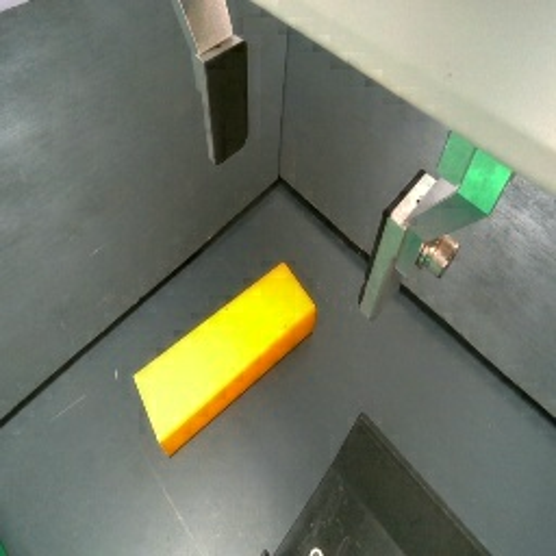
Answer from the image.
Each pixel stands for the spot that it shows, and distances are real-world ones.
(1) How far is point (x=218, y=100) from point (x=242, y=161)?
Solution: roughly 24.1 centimeters
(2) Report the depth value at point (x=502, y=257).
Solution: roughly 29.4 centimeters
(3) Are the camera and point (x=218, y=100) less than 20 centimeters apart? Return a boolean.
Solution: true
